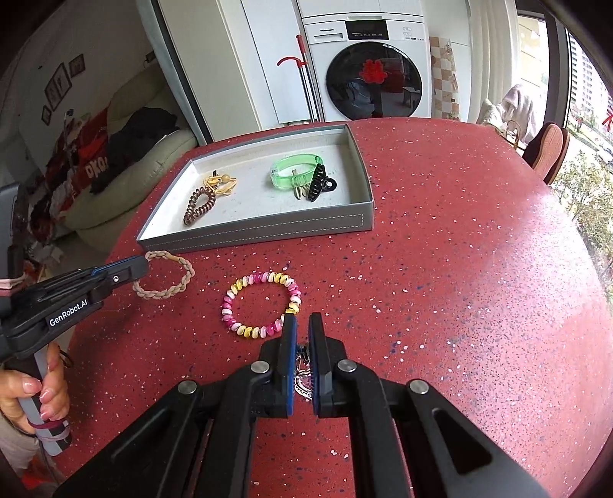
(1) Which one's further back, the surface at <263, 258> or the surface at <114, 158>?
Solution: surface at <114, 158>
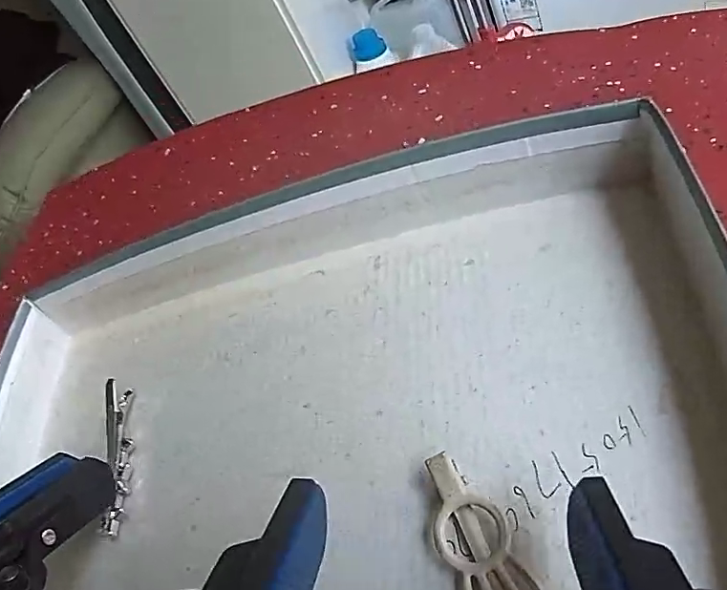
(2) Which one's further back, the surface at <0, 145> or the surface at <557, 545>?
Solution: surface at <0, 145>
